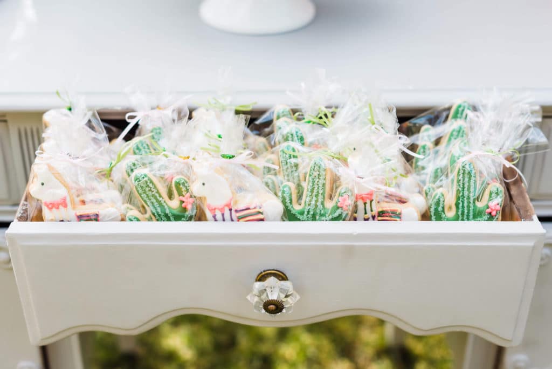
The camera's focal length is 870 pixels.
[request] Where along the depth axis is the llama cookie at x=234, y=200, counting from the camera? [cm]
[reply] About 91.3 cm
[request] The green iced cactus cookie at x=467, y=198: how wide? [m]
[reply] About 0.079 m
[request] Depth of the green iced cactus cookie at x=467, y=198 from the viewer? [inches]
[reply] About 36.5 in
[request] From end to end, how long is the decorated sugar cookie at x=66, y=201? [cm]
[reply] About 9.9 cm
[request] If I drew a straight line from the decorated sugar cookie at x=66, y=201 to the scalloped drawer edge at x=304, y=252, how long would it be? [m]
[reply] About 0.252 m
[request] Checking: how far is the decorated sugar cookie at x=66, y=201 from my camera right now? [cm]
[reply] About 90.4 cm
